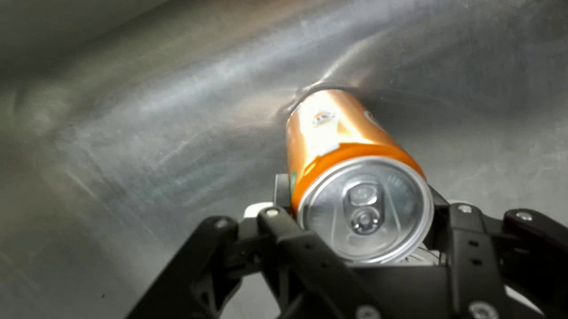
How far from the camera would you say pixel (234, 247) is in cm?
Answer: 11.4 centimetres.
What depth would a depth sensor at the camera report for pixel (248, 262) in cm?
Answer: 11.9 centimetres.
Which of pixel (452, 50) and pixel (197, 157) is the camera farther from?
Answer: Pixel (197, 157).
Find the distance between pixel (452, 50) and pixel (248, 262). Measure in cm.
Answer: 17.9 centimetres.
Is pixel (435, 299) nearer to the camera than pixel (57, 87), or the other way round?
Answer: Pixel (435, 299).
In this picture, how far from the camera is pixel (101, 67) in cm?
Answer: 20.5 centimetres.
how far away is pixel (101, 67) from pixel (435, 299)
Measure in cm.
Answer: 21.8 centimetres.
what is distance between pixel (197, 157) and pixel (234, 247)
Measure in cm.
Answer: 13.7 centimetres.
